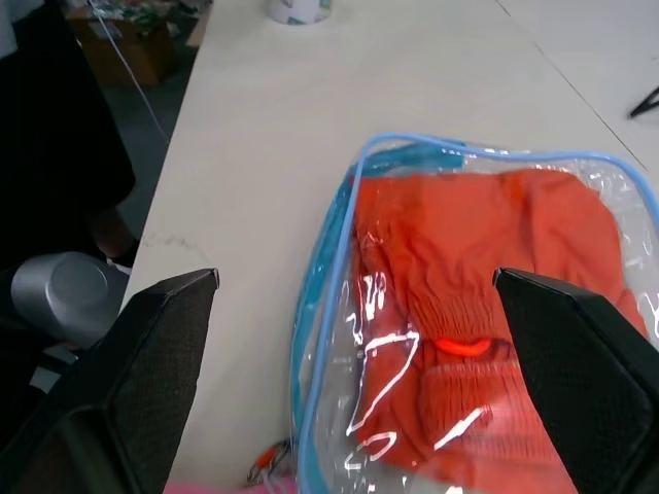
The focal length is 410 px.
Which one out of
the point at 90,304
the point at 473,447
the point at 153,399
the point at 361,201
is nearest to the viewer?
the point at 153,399

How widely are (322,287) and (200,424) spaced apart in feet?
0.321

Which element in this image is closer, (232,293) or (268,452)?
(268,452)

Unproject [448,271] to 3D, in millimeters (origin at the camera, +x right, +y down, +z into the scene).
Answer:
(68, 13, 223)

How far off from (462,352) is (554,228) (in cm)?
10.5

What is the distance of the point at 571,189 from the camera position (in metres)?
0.260

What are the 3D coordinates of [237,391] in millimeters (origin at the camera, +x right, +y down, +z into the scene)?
(-48, 80, 223)

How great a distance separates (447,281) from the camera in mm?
220

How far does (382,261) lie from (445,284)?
0.118ft

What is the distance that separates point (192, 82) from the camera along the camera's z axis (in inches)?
17.10

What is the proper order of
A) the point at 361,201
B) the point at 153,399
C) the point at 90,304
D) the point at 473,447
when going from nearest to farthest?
1. the point at 153,399
2. the point at 473,447
3. the point at 361,201
4. the point at 90,304

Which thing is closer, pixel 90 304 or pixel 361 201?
pixel 361 201

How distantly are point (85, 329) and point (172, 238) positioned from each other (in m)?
0.191

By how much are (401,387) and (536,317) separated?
0.383ft

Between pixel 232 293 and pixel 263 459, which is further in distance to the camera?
pixel 232 293

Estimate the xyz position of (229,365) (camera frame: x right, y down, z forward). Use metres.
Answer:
(-0.055, 0.068, 0.233)

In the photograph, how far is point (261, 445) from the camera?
20.5 cm

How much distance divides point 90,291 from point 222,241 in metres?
0.212

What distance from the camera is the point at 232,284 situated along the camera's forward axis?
269 mm

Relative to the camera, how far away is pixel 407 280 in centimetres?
22.1

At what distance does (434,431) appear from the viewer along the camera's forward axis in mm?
179

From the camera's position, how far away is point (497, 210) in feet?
0.839

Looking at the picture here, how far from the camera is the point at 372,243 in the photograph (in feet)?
0.779
